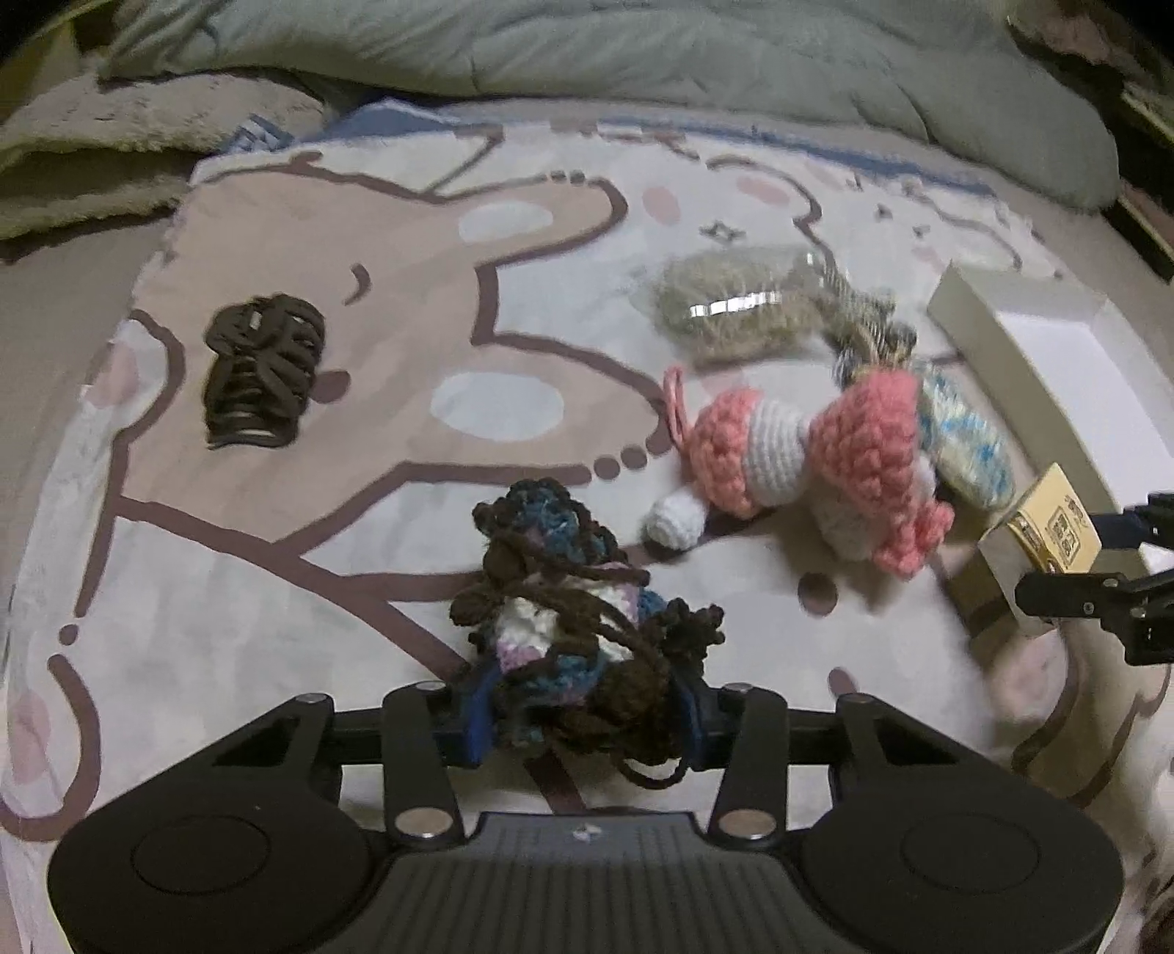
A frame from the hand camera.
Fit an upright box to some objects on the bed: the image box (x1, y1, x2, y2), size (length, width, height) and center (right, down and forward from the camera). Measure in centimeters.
pink white crocheted doll: [644, 367, 953, 579]; [13.1, 6.2, 8.2]; [9.2, -0.4, 20.4] cm

